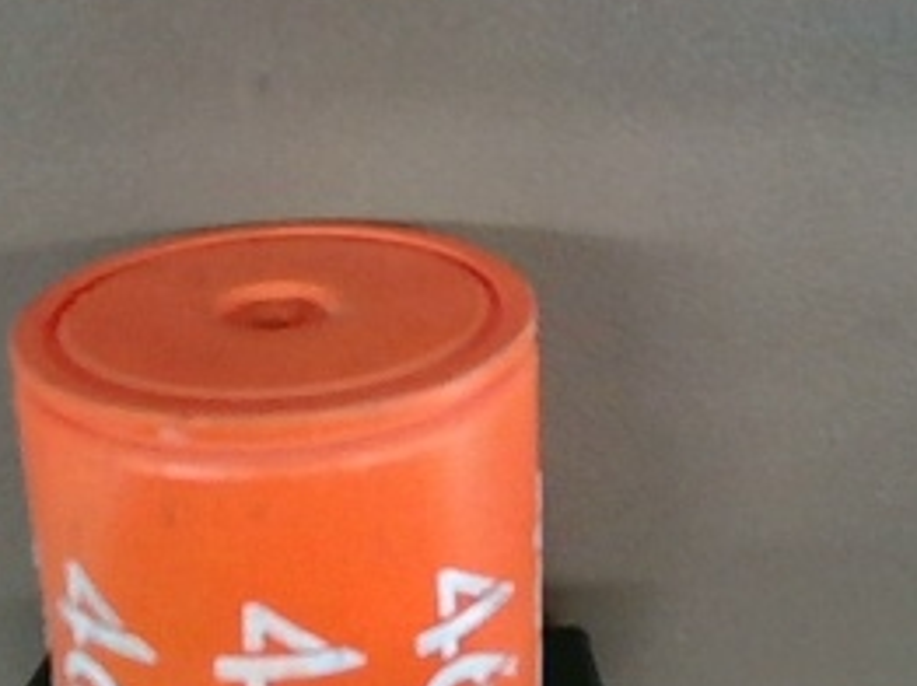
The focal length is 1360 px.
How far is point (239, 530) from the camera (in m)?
0.109
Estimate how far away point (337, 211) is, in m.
0.141
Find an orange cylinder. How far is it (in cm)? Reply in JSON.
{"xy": [278, 418], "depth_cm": 10.8}
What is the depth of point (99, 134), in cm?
13.9
